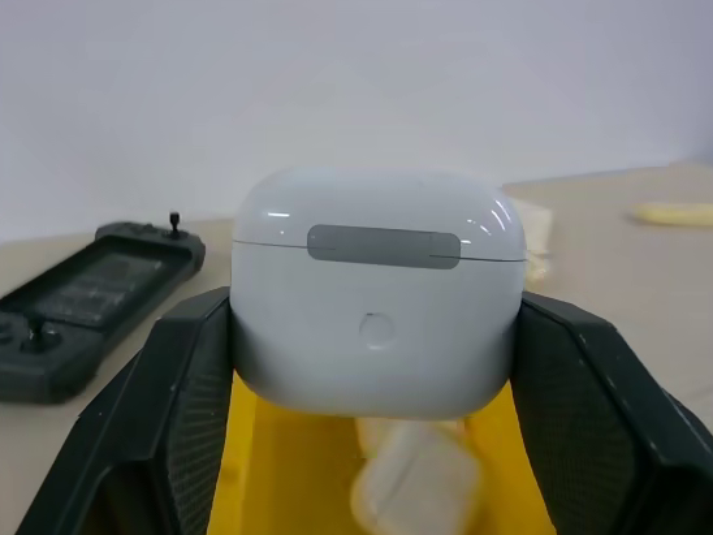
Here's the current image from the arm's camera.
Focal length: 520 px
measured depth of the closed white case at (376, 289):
0.09 meters
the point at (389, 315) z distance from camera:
0.09 meters
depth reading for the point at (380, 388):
0.09 meters
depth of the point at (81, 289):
0.42 meters
